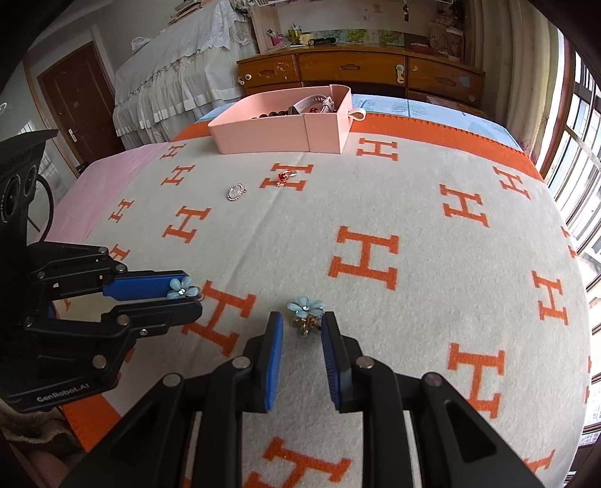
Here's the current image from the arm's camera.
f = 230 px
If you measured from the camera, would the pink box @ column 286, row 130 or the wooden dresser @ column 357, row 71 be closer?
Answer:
the pink box
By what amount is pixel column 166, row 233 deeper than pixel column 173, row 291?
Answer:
about 0.075 meters
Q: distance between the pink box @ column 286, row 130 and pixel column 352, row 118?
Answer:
about 0.106 meters
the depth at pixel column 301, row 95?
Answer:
about 0.288 meters
